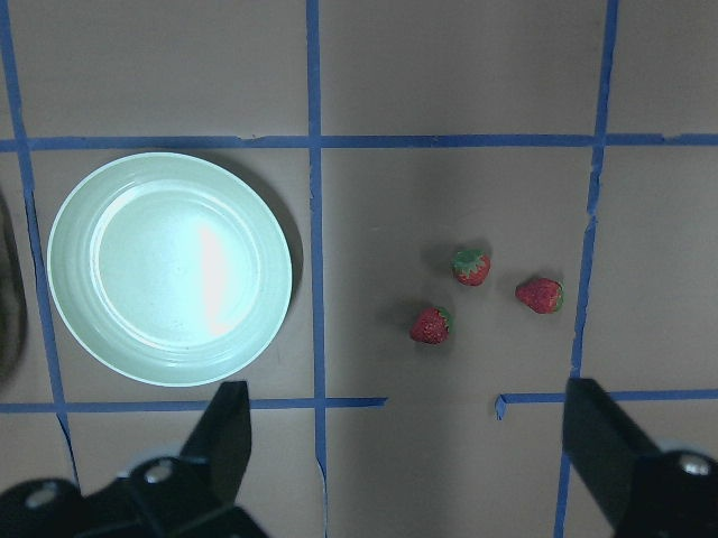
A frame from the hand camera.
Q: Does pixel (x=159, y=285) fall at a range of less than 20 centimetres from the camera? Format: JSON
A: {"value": false}
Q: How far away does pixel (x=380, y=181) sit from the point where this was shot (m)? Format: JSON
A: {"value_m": 0.440}
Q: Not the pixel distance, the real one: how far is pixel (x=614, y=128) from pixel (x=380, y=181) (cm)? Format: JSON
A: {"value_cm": 19.9}
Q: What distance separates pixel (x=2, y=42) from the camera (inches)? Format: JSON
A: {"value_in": 15.9}
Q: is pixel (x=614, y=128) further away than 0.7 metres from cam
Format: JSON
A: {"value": false}
